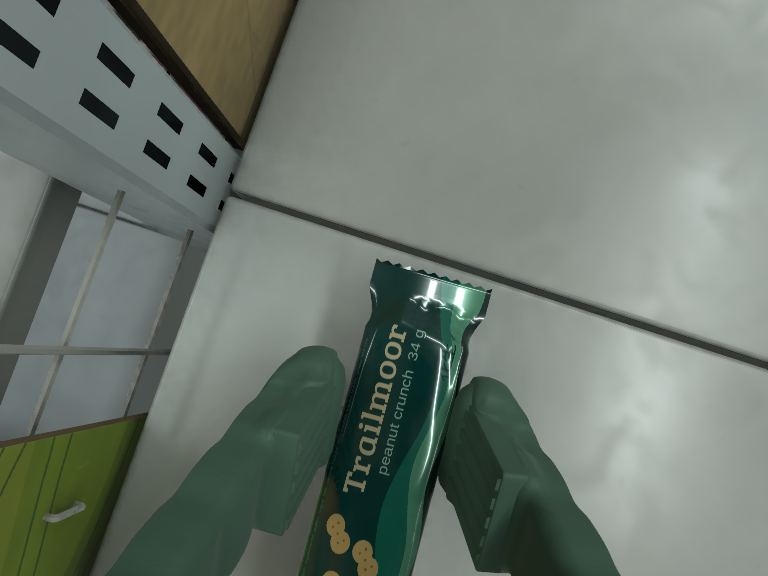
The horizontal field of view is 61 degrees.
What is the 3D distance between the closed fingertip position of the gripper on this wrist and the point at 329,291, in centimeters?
6.5

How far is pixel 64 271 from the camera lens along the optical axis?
0.591 m

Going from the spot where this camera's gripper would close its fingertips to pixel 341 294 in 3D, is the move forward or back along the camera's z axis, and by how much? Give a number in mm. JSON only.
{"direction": "forward", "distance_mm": 51}

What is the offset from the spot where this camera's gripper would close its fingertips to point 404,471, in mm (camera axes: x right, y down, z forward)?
(3, 12, -6)

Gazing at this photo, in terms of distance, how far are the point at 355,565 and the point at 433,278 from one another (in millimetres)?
77

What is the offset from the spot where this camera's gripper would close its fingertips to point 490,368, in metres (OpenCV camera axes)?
(0.034, -0.008, 0.046)

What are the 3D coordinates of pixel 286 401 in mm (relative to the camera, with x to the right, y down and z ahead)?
(-22, 26, 146)

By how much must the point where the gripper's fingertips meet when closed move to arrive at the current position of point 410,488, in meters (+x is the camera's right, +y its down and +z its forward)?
(0.004, 0.017, -0.006)

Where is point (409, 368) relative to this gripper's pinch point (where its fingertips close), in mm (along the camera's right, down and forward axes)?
(4, -14, -3)

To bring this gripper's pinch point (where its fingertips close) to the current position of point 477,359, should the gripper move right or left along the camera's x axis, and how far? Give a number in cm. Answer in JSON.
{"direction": "right", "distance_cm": 2.9}

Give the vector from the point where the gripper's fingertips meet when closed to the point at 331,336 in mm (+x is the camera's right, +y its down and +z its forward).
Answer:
(-20, -18, 50)

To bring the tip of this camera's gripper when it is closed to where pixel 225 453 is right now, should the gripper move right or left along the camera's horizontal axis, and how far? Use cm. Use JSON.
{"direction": "left", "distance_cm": 3.3}

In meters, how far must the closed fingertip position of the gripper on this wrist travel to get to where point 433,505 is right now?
0.058

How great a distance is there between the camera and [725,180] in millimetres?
222

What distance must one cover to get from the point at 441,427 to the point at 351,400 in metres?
0.025

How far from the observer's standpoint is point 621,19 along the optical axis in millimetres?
230

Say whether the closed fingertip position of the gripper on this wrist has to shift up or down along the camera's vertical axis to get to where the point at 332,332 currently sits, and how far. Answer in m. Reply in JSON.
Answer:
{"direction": "up", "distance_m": 0.020}

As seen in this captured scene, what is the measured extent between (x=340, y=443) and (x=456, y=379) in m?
0.035

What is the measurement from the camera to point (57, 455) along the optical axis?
179mm

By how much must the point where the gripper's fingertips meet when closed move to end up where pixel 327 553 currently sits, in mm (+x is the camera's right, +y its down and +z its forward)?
(-17, 33, -7)
